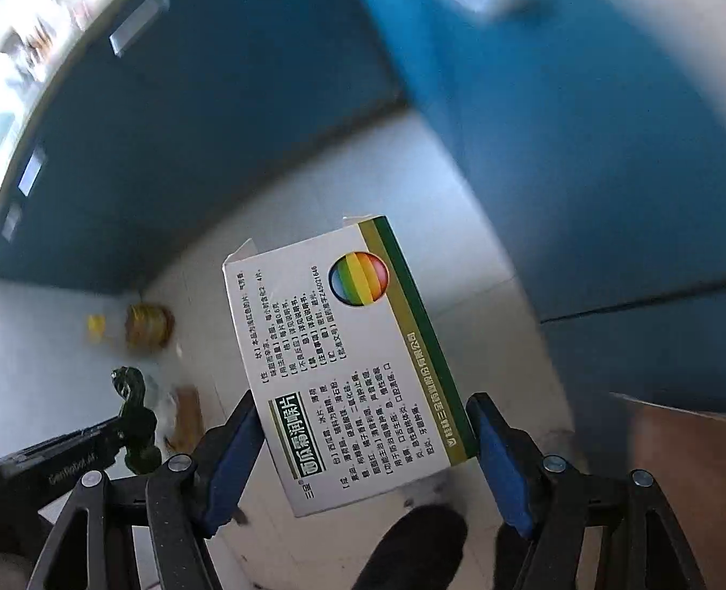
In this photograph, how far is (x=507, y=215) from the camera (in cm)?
50.6

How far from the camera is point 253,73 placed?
0.56m

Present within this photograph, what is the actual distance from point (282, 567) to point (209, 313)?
0.92 metres

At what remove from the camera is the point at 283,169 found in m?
0.93

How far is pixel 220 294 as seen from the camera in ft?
3.27

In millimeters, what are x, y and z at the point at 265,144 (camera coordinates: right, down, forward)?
(-256, -399, 794)

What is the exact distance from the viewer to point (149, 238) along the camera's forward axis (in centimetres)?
90.1

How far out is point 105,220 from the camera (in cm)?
71.0

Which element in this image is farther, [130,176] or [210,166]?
[210,166]

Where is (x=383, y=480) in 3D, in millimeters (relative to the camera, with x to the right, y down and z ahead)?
(7, 62, 100)

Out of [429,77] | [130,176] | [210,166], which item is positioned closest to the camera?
[429,77]

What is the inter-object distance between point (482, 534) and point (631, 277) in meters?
0.80

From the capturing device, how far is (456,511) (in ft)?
2.29

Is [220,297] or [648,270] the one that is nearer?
[648,270]

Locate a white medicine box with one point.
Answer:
(342, 352)

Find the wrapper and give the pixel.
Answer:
[135,418]

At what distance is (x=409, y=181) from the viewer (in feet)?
2.69

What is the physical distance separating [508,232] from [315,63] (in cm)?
54.0

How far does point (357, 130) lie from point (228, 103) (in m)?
0.40
